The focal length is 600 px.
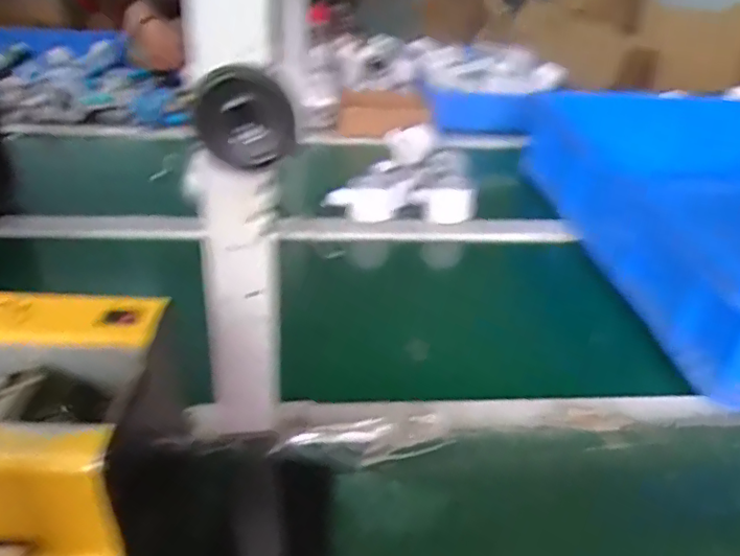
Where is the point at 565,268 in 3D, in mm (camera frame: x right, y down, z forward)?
(279, -14, 857)

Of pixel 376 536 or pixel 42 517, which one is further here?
pixel 376 536

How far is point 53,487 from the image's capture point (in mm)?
261

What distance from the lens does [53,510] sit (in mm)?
271

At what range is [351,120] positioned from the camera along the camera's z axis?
1.113 m

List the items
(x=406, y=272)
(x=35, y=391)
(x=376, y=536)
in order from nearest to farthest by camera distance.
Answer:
(x=35, y=391), (x=376, y=536), (x=406, y=272)

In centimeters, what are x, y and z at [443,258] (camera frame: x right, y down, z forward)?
(10.4, -2.7, 84.6)

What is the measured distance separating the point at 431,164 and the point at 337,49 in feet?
1.432

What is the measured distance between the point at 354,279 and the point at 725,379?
429 mm

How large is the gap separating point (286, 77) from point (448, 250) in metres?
0.383

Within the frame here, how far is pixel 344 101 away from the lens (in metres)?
1.094

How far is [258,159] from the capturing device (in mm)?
301

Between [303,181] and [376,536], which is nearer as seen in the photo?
[376,536]

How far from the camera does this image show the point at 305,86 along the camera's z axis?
100.9 cm

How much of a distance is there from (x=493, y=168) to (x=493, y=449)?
0.587 m

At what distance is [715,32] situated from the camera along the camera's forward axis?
1.948m

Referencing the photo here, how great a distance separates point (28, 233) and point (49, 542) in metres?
0.645

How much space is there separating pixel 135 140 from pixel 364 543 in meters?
1.016

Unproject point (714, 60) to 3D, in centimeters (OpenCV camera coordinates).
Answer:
(112.9, -71.4, 197.1)

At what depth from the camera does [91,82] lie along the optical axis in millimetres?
1129

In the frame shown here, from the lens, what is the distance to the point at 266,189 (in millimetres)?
351

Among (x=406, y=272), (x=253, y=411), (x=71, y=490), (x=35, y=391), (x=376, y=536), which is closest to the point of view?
(x=71, y=490)

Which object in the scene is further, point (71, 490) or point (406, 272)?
point (406, 272)
